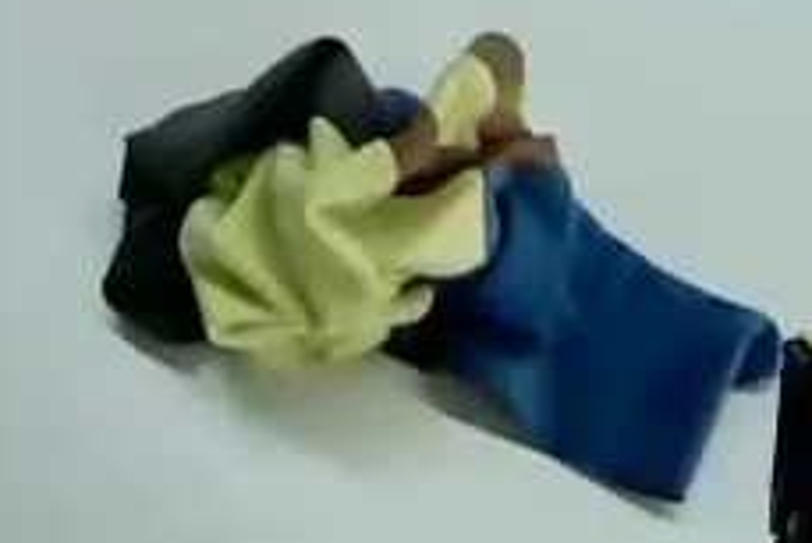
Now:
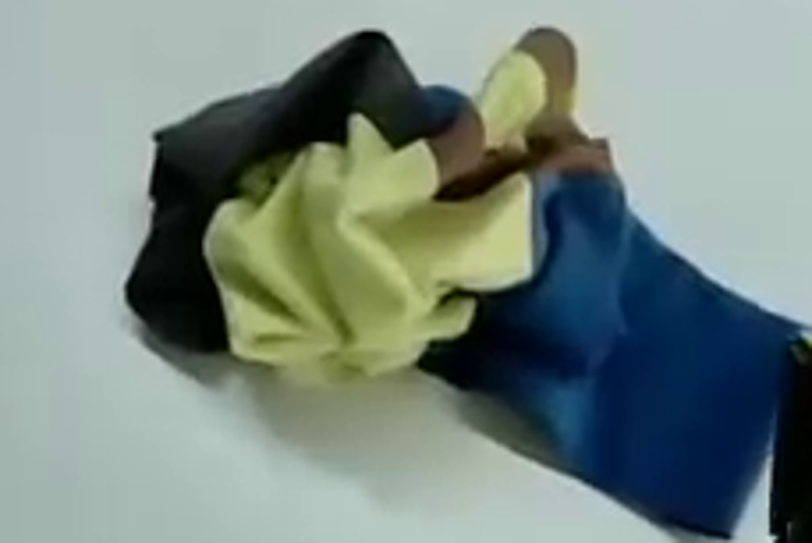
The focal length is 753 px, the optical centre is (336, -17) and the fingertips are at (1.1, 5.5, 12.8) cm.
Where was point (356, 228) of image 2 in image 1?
[322, 222]
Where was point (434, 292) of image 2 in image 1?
[396, 280]
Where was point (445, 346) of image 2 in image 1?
[407, 330]
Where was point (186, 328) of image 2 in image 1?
[161, 321]
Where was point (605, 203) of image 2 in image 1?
[552, 195]
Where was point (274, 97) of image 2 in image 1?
[239, 102]
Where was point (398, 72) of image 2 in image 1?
[355, 76]
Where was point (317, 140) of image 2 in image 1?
[281, 141]
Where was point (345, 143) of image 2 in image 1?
[308, 144]
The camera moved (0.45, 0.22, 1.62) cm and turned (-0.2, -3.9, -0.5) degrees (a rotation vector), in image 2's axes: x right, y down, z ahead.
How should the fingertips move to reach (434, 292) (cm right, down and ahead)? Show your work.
In image 1: (396, 280)
Lens distortion: too large to triangulate
Depth ~ 21.0 cm
Right of the camera ~ 2.9 cm
Down from the camera ~ 9.2 cm
Offset = (right, down, depth) - fingertips = (2.9, 9.2, 21.0) - (1.1, 5.5, 12.8) = (1.8, 3.7, 8.2) cm
If I closed now, would that point be between the fingertips? no
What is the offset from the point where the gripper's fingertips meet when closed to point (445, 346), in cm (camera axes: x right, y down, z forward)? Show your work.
In image 1: (407, 330)
Lens distortion: too large to triangulate
Depth ~ 23.3 cm
Right of the camera ~ 3.7 cm
Down from the camera ~ 12.3 cm
Offset = (right, down, depth) - fingertips = (3.7, 12.3, 23.3) - (1.1, 5.5, 12.8) = (2.6, 6.8, 10.5) cm
If I closed now, would that point be between the fingertips? no
